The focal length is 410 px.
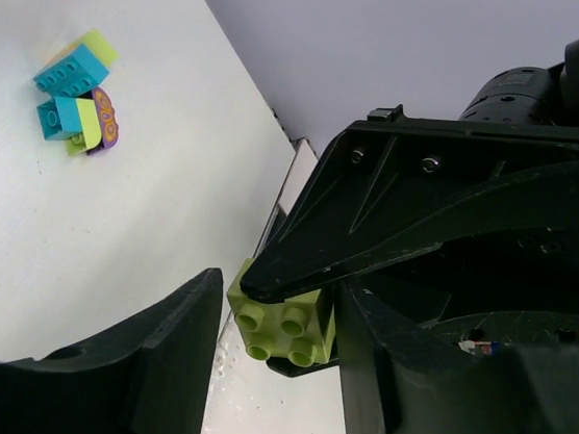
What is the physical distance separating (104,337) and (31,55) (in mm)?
394

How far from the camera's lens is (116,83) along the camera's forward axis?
45.1 centimetres

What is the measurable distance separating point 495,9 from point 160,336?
25.89 inches

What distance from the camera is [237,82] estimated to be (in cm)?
65.2

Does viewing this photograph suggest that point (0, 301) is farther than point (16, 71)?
No

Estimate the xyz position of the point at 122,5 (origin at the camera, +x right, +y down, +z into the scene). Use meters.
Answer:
(-0.194, -0.245, 0.476)

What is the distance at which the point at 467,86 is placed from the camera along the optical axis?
659mm

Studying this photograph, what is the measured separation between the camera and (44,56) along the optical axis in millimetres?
386

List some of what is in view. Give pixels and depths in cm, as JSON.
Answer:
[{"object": "lime green brick", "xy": [284, 328], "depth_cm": 13.2}]

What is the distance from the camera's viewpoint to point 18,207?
0.344m

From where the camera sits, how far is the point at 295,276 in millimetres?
125

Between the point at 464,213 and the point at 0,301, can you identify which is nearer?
the point at 464,213

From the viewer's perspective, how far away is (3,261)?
0.328 meters

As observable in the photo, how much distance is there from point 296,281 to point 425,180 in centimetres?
6.5

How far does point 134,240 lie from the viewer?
1.445 feet

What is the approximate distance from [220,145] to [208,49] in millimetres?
143

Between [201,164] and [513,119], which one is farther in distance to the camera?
[201,164]

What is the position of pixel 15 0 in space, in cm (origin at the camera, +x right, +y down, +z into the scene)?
(-24.8, -19.5, 37.2)
